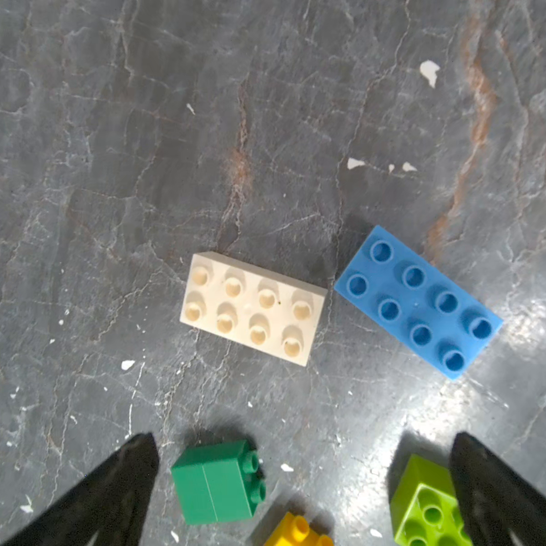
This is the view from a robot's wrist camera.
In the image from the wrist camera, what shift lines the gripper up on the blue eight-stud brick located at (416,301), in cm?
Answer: 4.4cm right and 2.2cm up
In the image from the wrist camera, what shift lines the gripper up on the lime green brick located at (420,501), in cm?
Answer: 5.0cm right and 5.9cm down
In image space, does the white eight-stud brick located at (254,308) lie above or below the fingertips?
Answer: above
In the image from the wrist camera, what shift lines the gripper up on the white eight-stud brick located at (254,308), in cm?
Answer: 2.5cm left and 1.3cm up
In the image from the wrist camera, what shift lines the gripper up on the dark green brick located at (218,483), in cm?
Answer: 4.7cm left and 7.2cm down
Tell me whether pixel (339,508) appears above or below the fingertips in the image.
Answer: below
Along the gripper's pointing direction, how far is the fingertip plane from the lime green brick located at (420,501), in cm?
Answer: 1.8cm
